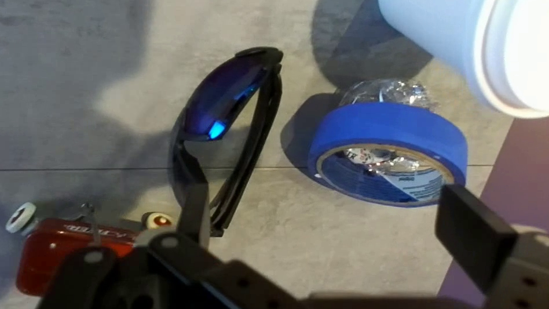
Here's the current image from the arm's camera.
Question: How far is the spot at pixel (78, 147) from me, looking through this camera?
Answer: The z-distance from the camera to the spot at pixel (78, 147) is 25.9 centimeters.

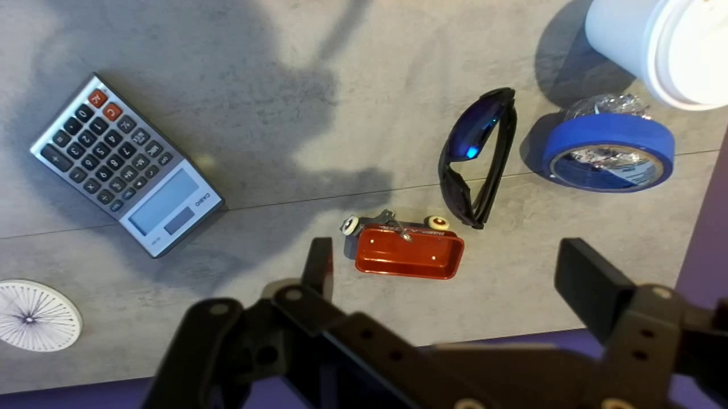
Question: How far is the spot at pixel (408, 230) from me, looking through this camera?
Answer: The z-distance from the camera to the spot at pixel (408, 230) is 39.0 centimeters.

